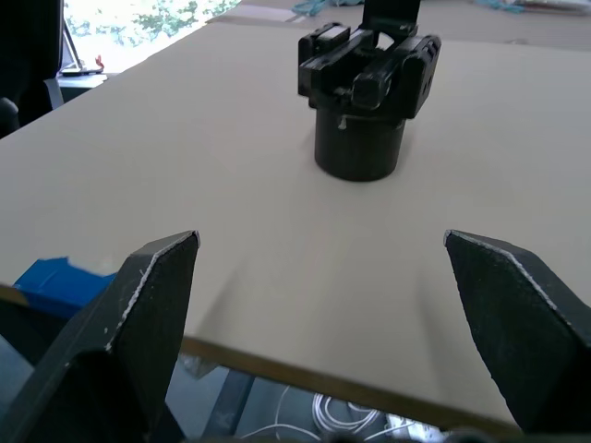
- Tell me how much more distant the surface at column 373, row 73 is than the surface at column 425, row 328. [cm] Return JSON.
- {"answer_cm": 3.1}
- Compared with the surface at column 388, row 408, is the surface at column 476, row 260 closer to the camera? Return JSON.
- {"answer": true}
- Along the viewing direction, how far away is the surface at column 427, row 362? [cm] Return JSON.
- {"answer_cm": 11.8}
